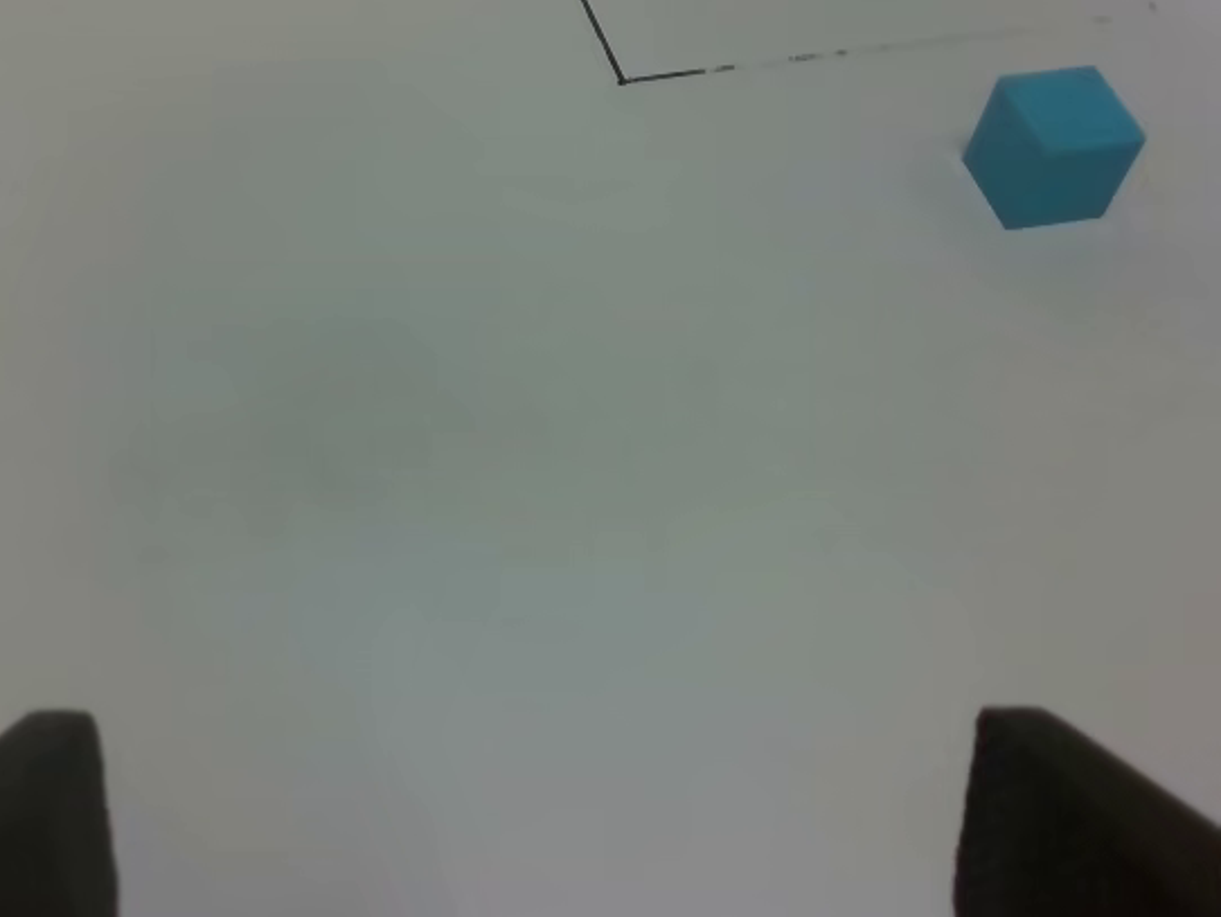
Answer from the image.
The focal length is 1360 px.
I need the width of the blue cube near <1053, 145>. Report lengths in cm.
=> Measured across, the blue cube near <1053, 145> comes to 6.3 cm.
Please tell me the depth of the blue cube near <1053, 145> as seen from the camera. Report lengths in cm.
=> The z-distance from the camera to the blue cube near <1053, 145> is 46.3 cm.
